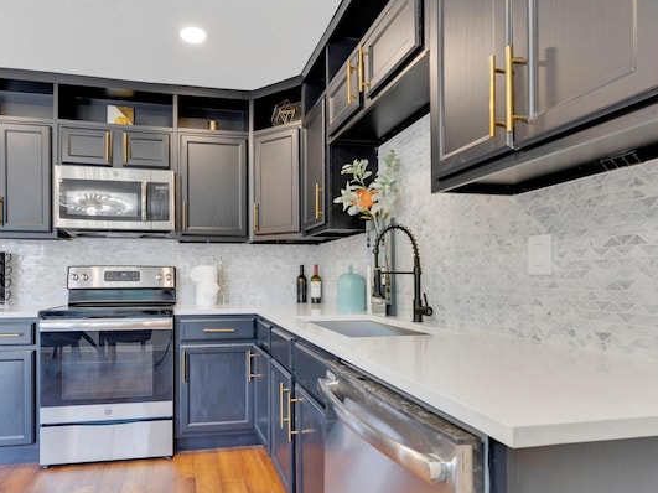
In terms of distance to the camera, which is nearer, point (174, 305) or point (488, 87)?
point (488, 87)

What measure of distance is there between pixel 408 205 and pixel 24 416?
7.70 ft

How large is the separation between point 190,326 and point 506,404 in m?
2.37

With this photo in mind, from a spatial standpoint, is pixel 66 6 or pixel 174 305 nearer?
pixel 66 6

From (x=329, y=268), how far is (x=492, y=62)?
7.87 feet

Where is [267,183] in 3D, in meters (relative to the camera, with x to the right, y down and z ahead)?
(-0.41, -0.41, 3.24)

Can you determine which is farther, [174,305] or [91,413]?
[174,305]

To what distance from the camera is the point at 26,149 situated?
2.97m

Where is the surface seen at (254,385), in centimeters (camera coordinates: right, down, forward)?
(-43, 81, 284)

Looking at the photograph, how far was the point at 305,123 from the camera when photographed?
302 centimetres

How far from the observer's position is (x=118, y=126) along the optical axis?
3106 mm

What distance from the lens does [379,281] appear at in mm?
2274

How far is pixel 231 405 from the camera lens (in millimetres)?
2892

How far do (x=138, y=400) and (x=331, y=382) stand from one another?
6.01ft

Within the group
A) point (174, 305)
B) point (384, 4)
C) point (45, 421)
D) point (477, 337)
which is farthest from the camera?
point (174, 305)

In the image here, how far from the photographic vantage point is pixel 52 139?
301 centimetres

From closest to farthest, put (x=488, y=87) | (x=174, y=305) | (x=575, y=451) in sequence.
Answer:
(x=575, y=451) < (x=488, y=87) < (x=174, y=305)

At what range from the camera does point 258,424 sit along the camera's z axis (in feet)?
9.10

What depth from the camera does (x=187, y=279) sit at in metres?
3.45

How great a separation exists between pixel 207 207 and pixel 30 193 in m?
1.07

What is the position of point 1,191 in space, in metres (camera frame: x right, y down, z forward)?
(-1.99, -0.33, 2.93)

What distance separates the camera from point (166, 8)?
224 centimetres

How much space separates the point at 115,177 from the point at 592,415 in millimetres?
2973
